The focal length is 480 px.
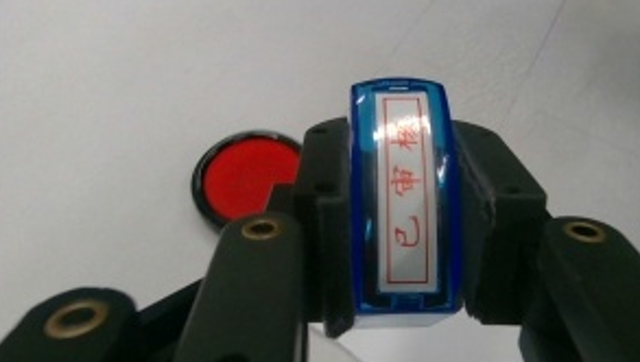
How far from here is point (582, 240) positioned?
73mm

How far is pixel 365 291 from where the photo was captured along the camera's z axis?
99 millimetres

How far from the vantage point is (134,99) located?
1.019 feet

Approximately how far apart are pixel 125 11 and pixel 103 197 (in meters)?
0.16

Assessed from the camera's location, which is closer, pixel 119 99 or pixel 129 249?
pixel 129 249

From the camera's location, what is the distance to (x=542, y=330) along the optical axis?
7.6cm

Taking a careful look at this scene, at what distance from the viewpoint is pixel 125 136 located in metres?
0.29

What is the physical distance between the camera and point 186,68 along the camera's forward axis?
0.33 metres

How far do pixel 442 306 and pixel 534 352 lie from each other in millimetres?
23

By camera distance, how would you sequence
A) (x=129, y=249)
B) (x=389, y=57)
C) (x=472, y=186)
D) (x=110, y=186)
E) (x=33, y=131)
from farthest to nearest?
(x=389, y=57), (x=33, y=131), (x=110, y=186), (x=129, y=249), (x=472, y=186)

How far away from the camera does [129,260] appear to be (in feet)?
0.81

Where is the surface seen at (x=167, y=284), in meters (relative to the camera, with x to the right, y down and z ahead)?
(-0.075, 0.052, 0.240)

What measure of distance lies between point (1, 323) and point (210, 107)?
15.8 cm

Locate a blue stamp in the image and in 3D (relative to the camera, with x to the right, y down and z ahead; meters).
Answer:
(405, 199), at (0.018, 0.004, 0.100)

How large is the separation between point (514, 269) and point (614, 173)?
0.25m

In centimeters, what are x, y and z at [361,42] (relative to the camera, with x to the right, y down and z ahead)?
(3.1, -10.0, 34.5)

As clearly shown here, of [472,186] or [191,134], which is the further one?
[191,134]

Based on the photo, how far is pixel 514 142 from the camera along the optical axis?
0.29m
